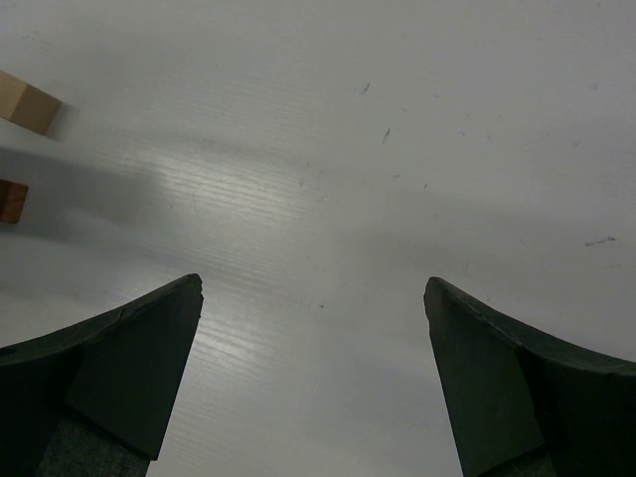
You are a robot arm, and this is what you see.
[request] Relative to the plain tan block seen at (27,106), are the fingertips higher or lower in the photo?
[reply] lower
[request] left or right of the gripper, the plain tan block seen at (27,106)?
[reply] left
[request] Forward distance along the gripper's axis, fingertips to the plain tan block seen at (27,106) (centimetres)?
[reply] 16.3
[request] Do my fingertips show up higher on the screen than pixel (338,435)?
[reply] yes
